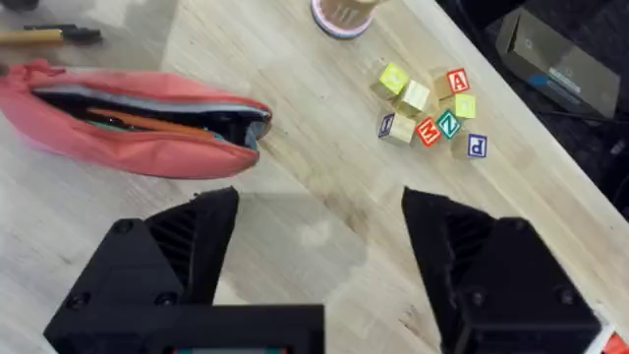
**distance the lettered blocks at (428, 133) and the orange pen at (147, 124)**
31.1 cm

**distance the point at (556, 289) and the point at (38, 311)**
42.1 cm

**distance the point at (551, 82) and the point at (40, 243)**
182.8 cm

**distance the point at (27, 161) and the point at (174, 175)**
14.3 cm

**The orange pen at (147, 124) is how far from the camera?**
31.8 cm

